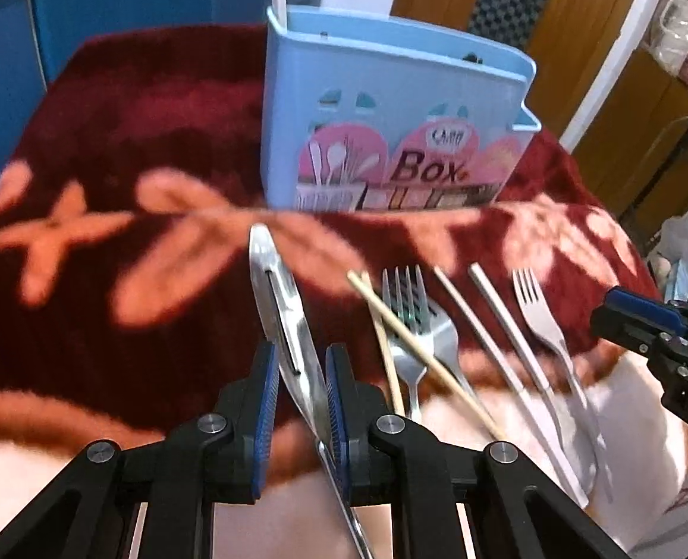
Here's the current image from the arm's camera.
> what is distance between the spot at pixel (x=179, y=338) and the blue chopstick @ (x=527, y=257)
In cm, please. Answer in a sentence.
This image doesn't seem to have a blue chopstick in it.
> Find the light blue utensil box and give the pixel.
(x=391, y=119)
